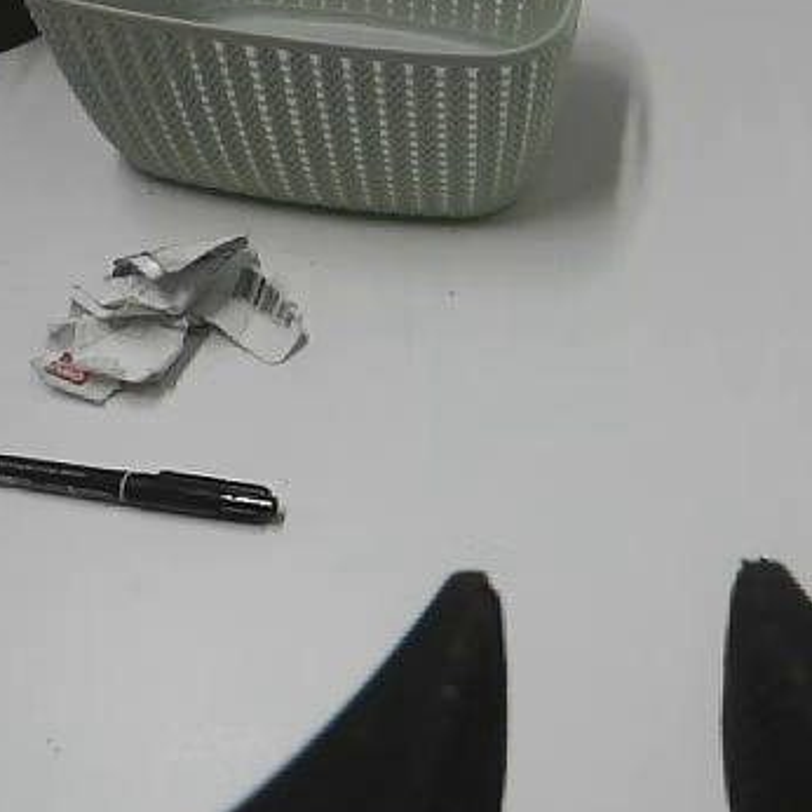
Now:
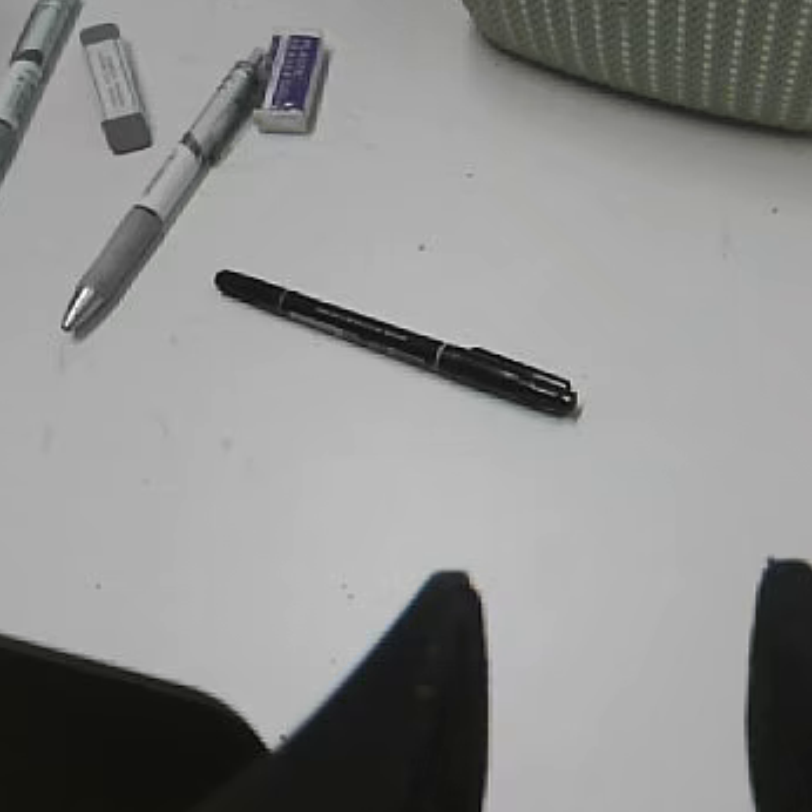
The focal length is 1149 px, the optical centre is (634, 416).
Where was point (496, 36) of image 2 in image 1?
[145, 164]
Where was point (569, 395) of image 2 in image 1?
[269, 500]
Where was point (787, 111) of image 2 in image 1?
[448, 201]
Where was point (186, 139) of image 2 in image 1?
out of view
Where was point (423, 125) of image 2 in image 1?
[79, 261]
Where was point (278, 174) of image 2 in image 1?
out of view
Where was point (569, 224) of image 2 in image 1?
[247, 336]
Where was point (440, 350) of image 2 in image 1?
[123, 480]
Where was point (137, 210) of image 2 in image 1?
out of view
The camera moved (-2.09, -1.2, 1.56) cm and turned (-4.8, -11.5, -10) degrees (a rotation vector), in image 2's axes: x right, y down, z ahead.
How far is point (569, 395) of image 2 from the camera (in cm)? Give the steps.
Same point in image 1: (269, 500)
Lens distortion: small
Without the rotation = (269, 500) rotated by (4.8, 11.5, 10) degrees = (510, 360)
Parallax in x = 510 − 569 = -59 px
Pixels from centre = 510 − 634 = -124 px
Depth = (focal length × move right − pixels from centre × move ahead) ÷ parallax = (1149 × (-2.09) − (-124) × 1.56) ÷ (-59) = (-2401.41 − (-193.44)) ÷ (-59) = -2207.97 ÷ (-59) = 37.4 cm
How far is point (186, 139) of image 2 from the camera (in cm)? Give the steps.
Same point in image 1: out of view, so can't triangulate
Estimated depth ≈ 43.2 cm
